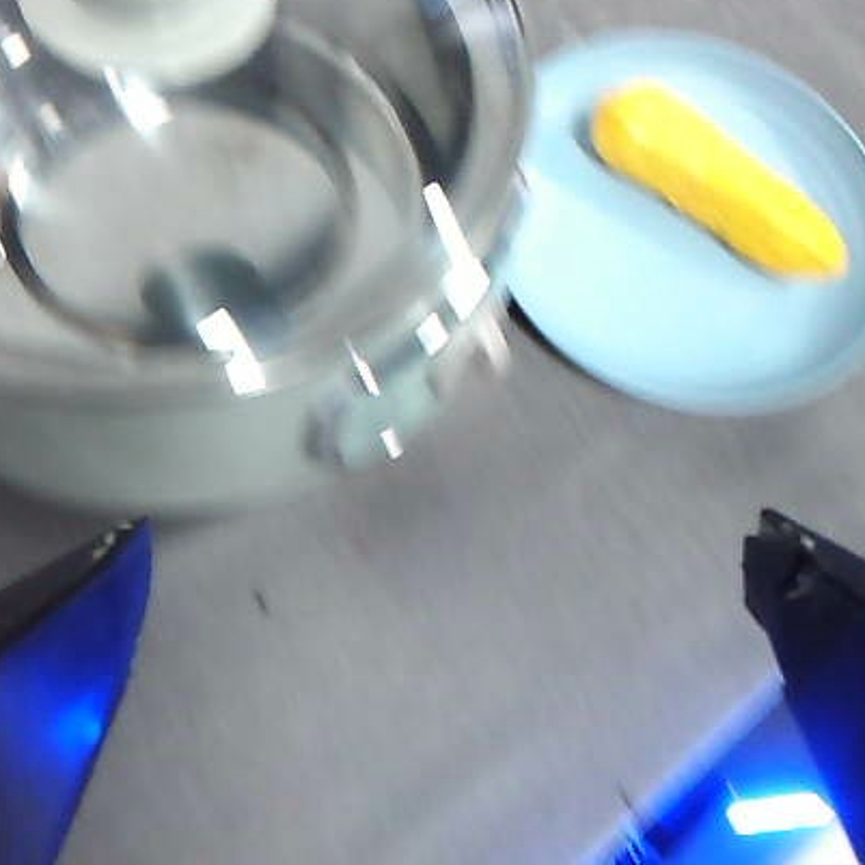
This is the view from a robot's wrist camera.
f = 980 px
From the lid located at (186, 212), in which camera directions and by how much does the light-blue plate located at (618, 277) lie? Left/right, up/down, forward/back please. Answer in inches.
right: 7.3, down: 0.9 and forward: 1.6
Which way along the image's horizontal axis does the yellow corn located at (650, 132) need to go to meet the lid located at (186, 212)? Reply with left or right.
left
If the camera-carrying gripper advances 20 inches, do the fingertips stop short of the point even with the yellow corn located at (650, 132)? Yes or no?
no
